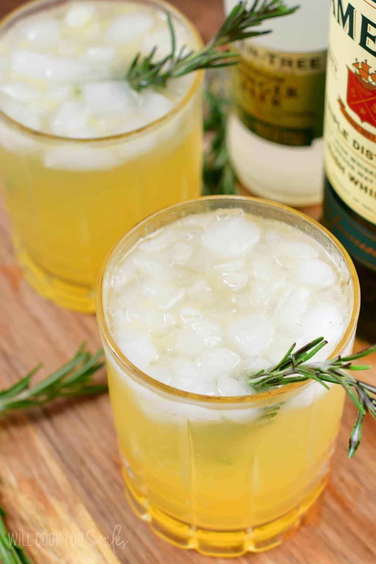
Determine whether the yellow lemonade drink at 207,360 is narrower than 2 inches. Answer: No
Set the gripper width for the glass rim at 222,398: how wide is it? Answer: The glass rim at 222,398: about 3.3 inches.
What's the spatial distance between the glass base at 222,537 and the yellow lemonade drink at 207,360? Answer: approx 3.3 inches
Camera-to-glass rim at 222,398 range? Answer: Its depth is about 14.8 inches.
